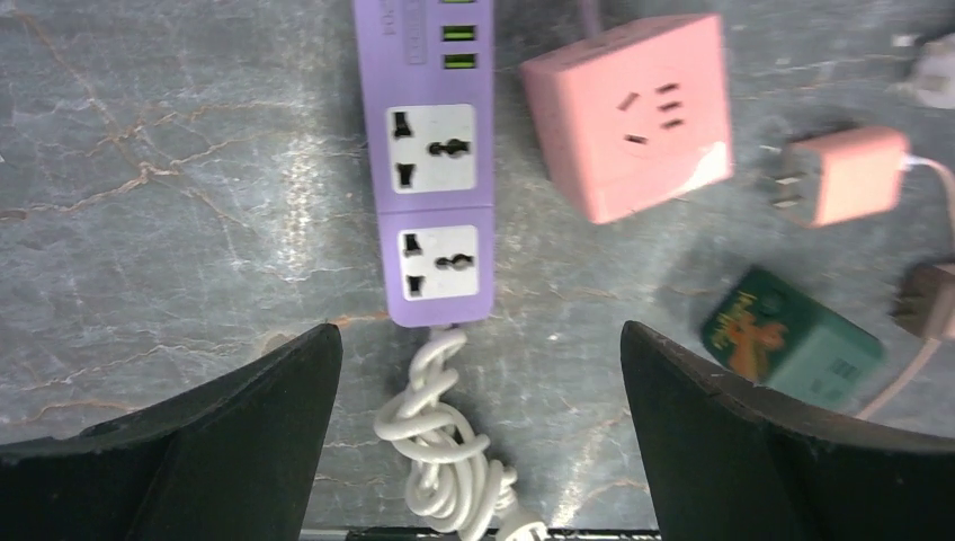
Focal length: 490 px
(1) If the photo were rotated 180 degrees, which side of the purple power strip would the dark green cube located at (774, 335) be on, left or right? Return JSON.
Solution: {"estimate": "left"}
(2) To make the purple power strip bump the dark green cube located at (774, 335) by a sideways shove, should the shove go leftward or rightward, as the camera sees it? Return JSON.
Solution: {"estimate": "rightward"}
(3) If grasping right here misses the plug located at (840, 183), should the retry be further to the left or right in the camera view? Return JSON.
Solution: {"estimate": "right"}
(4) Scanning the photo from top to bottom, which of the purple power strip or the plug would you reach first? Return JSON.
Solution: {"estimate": "the purple power strip"}
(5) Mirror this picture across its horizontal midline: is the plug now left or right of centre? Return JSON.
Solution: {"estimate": "right"}
